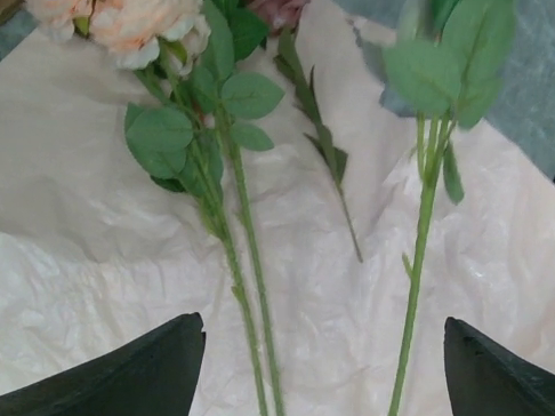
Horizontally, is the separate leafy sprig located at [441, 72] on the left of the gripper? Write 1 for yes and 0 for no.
0

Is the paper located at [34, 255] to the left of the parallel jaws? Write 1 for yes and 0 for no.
1

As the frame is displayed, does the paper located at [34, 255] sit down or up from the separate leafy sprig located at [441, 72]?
down

